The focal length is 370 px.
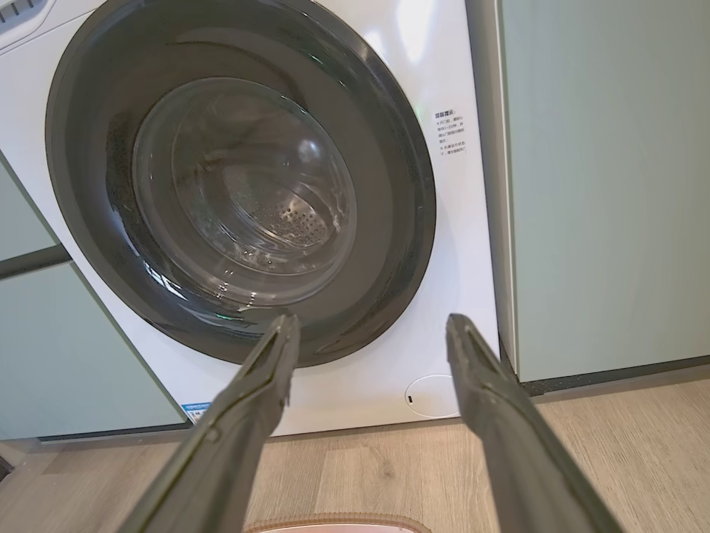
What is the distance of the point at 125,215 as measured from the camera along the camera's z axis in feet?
1.691

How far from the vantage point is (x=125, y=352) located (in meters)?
0.667

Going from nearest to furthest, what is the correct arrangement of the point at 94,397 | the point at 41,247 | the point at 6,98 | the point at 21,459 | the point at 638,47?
the point at 638,47 → the point at 6,98 → the point at 41,247 → the point at 94,397 → the point at 21,459

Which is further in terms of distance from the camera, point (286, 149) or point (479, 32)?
point (286, 149)

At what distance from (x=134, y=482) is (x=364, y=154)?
0.831 meters

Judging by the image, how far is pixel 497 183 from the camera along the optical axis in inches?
18.29

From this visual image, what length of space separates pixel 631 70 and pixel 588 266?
25.2 cm

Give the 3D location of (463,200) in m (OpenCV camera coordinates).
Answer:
(0.139, -0.085, 0.462)

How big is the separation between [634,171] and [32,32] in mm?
754

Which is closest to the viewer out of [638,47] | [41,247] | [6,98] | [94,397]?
[638,47]

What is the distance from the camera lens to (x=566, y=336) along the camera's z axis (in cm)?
56.6

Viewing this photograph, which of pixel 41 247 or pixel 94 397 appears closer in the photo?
pixel 41 247

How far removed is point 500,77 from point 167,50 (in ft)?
1.241

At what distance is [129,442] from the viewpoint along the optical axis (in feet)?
2.903

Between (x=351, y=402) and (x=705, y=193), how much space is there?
61.1 cm

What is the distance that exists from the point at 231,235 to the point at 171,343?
23.0 cm

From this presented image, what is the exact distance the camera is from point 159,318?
56.8 cm

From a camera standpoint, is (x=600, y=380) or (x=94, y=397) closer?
(x=600, y=380)

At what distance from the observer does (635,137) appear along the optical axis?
1.389 feet

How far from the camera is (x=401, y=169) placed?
0.420 m

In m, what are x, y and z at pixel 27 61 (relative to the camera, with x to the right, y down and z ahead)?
(-0.399, -0.249, 0.437)

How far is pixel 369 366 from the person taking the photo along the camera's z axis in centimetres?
60.9

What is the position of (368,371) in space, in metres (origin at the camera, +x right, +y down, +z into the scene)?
(0.023, 0.177, 0.614)
